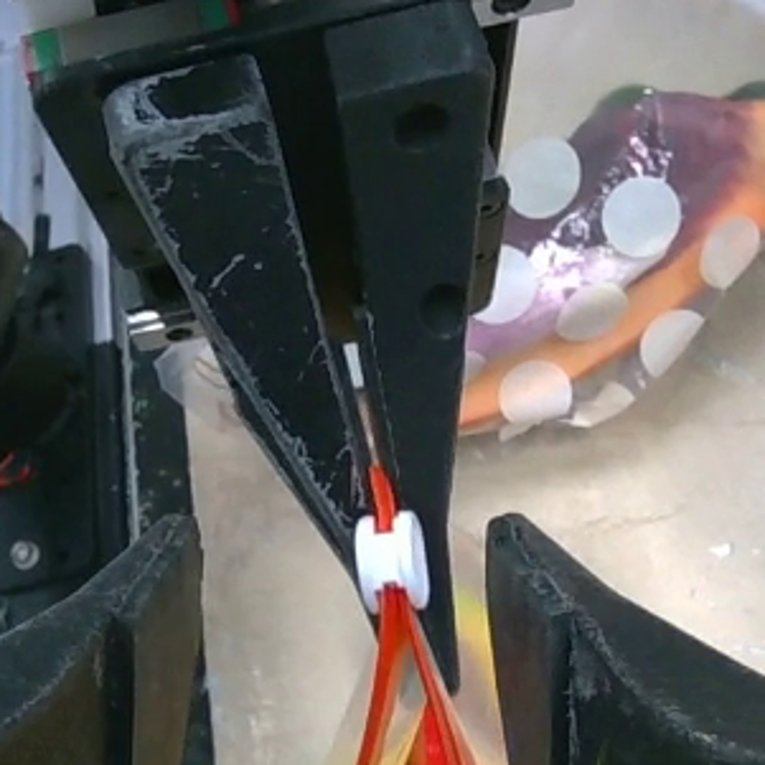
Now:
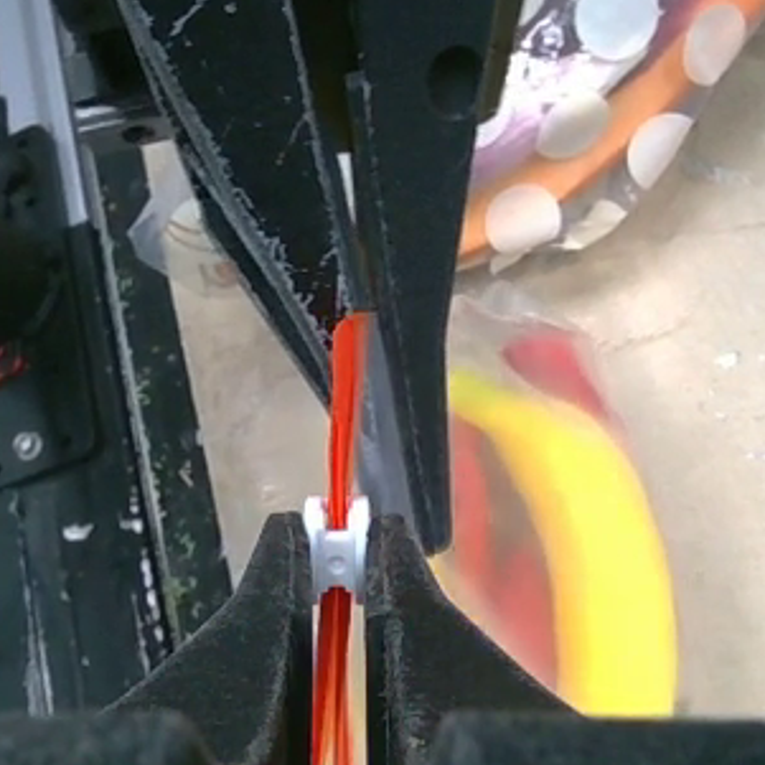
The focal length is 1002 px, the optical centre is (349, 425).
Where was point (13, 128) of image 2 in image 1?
[53, 245]
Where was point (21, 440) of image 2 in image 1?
[19, 549]
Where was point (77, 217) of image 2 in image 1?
[103, 336]
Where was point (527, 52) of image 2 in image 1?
[555, 240]
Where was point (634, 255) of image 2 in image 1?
[638, 437]
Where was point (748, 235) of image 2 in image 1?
[749, 430]
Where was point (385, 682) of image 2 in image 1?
on the gripper
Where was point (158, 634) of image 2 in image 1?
hidden
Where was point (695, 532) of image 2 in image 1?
hidden
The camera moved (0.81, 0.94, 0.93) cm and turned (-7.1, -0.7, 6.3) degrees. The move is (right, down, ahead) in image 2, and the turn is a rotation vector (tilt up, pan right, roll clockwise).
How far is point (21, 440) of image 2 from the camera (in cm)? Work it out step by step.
Match in image 1: (19, 549)
Lens distortion: small
With the camera's turn undone = (19, 549) rotated by (7.1, 0.7, -6.3) degrees = (44, 458)
Shift in x = 44 - 21 = 23 px
Pixels from centre = 44 - 349 = -305 px
Depth = (focal length · move right - pixels from centre · move ahead) / shift = (1002 · 0.81 - (-305) · 0.93) / 23 = (811.62 - (-283.65)) / 23 = 1095.27 / 23 = 47.6 cm
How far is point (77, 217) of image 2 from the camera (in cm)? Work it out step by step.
Match in image 1: (103, 336)
Lens distortion: small
With the camera's turn undone = (103, 336) rotated by (7.1, 0.7, -6.3) degrees = (97, 237)
Shift in x = 97 - 77 = 20 px
Pixels from centre = 97 - 349 = -252 px
Depth = (focal length · move right - pixels from centre · move ahead) / shift = (1002 · 0.81 - (-252) · 0.93) / 20 = (811.62 - (-234.36)) / 20 = 1045.98 / 20 = 52.3 cm
